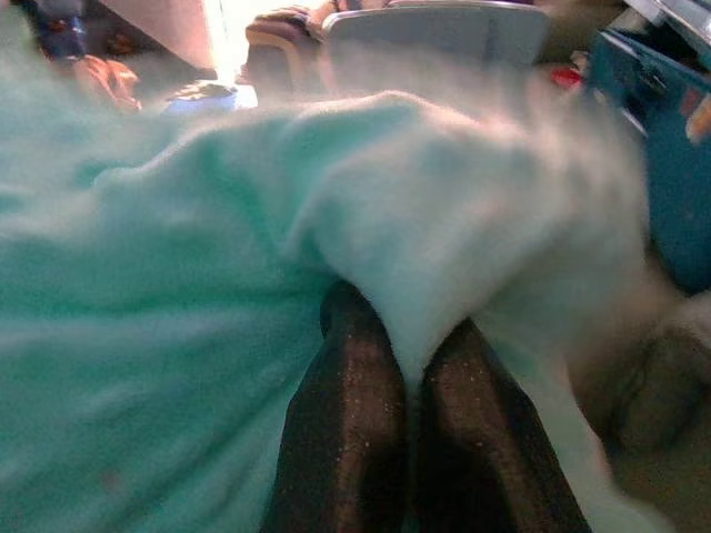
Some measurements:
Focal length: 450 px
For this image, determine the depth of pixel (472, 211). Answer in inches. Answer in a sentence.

Seen from the camera, pixel (472, 211) lies at a depth of 3.1 inches.

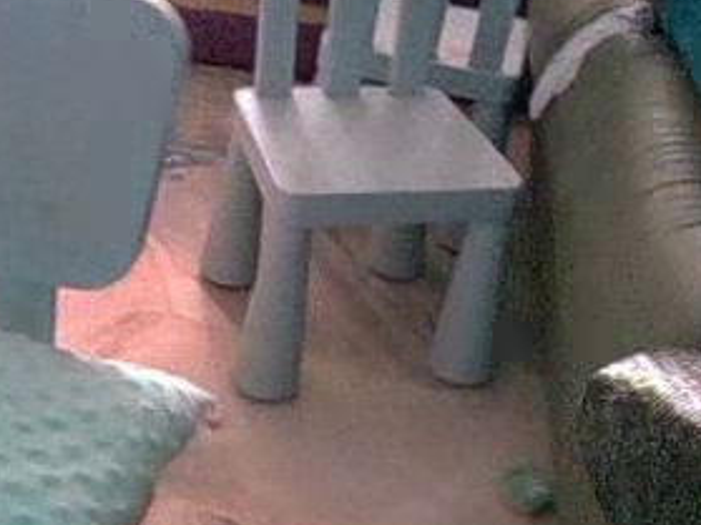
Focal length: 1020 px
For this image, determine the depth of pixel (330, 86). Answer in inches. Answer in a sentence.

Seen from the camera, pixel (330, 86) lies at a depth of 56.1 inches.

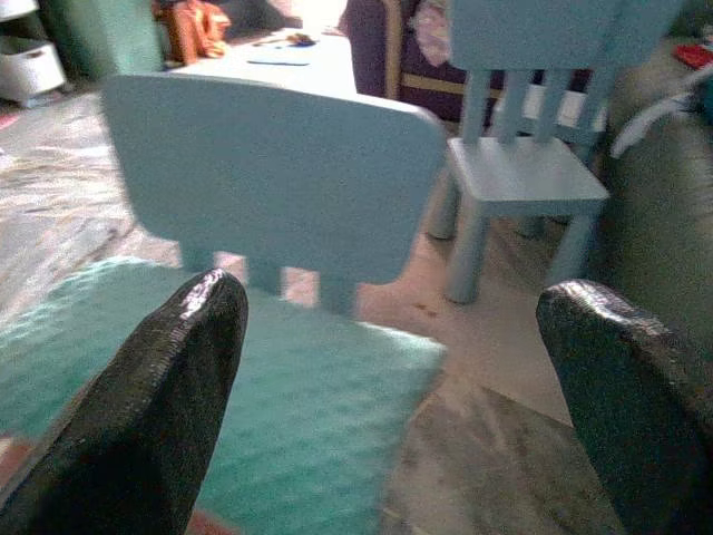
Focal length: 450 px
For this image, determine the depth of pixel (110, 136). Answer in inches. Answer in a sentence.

Seen from the camera, pixel (110, 136) lies at a depth of 20.4 inches.

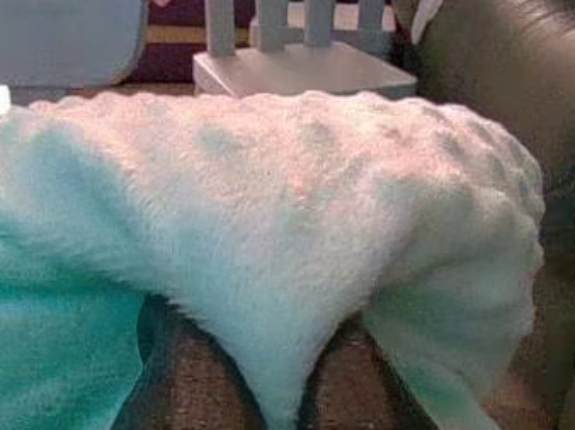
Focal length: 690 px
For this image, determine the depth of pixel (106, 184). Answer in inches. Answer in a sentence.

Seen from the camera, pixel (106, 184) lies at a depth of 3.6 inches.

